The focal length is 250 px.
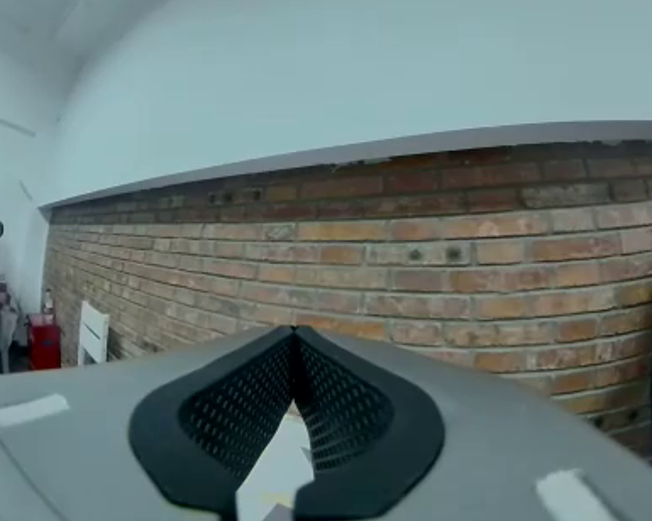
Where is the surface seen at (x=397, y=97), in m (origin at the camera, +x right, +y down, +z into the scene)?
(0.152, -0.322, 0.438)

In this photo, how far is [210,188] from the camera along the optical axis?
2.615 ft

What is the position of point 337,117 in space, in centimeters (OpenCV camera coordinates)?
(3.0, -30.1, 48.3)

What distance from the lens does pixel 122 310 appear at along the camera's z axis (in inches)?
37.97

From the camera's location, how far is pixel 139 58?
85.3cm

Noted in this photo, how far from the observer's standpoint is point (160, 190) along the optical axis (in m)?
0.908

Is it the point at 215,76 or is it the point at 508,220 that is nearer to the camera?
the point at 508,220

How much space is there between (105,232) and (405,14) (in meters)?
1.595

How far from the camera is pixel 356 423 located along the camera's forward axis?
0.278 feet

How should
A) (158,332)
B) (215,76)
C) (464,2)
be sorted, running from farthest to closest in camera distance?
(158,332) > (215,76) > (464,2)

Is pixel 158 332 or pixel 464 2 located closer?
pixel 464 2

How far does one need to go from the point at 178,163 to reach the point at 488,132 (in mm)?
818

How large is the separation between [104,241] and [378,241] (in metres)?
1.382

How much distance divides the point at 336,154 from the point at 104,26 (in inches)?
104.61

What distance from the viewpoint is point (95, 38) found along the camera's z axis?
120.0 cm

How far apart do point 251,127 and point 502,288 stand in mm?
693

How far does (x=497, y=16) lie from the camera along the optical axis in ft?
1.132

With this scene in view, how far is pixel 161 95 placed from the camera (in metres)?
0.734

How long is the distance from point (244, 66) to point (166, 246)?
0.707 metres

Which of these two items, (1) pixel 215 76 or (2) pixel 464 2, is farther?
(1) pixel 215 76

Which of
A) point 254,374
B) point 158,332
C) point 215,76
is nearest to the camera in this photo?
point 254,374

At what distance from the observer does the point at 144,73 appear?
80.9 cm

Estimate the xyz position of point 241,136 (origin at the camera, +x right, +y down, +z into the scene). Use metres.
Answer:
(-0.218, -0.316, 0.576)
